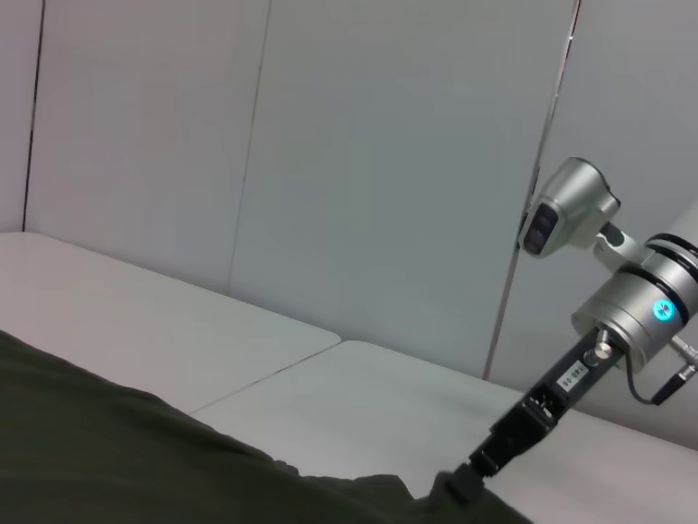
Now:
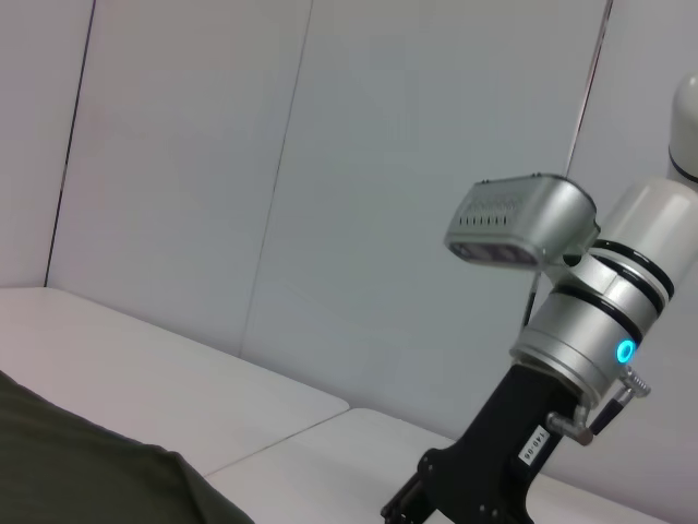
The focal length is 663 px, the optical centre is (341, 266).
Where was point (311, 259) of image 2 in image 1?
[297, 190]
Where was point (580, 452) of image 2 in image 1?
hidden
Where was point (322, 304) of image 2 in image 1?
[310, 237]
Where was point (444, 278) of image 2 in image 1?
[435, 205]
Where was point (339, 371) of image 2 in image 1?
[330, 305]
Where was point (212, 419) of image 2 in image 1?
[201, 356]
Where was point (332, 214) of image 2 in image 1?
[316, 142]
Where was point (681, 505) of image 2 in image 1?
[679, 424]
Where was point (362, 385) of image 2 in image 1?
[354, 318]
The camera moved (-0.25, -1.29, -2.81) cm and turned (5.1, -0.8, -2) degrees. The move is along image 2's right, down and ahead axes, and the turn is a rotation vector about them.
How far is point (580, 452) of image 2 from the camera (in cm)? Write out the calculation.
In image 1: hidden, so can't triangulate
Estimated depth ≈ 76.0 cm
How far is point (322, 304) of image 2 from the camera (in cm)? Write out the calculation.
In image 1: (310, 237)
Lens distortion: small
With the camera's turn undone = (310, 237) rotated by (-5.1, 0.8, 2) degrees = (319, 295)
Shift in y = 295 - 304 = -9 px, too small to triangulate
Estimated depth ≈ 90.2 cm
